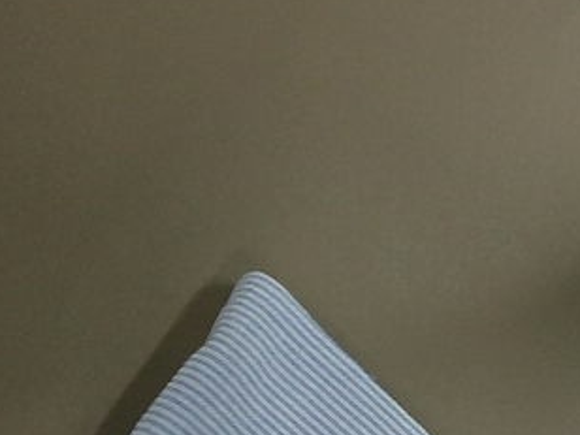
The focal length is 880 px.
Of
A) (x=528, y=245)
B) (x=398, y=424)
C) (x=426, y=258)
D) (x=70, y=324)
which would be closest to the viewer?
(x=70, y=324)

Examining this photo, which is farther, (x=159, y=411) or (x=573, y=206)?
(x=573, y=206)

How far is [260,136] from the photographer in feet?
0.925

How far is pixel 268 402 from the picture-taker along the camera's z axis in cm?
25.3

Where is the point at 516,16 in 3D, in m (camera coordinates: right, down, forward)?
(0.094, -0.083, 0.370)

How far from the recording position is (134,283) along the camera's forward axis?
24.4 centimetres

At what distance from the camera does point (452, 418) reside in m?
0.292

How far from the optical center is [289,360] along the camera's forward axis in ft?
0.853

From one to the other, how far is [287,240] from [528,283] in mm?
107

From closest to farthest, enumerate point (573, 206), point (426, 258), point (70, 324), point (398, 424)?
point (70, 324) < point (398, 424) < point (426, 258) < point (573, 206)

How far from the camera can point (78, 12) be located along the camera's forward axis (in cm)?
25.9

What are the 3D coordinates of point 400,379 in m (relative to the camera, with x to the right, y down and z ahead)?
(0.036, 0.053, 0.284)

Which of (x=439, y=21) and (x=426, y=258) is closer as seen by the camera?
(x=426, y=258)

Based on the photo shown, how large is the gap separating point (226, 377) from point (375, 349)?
58 millimetres

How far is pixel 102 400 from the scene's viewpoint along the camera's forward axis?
0.753ft

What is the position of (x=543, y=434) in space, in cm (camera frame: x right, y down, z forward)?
(9.3, 7.9, 31.2)

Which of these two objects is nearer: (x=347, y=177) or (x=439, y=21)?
(x=347, y=177)

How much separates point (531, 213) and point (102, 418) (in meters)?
0.191

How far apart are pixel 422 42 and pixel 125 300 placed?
0.160 meters

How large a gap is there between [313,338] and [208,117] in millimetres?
75

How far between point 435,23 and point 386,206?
83 mm

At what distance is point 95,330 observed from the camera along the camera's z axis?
234 mm

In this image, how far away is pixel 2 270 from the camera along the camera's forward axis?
0.740 ft
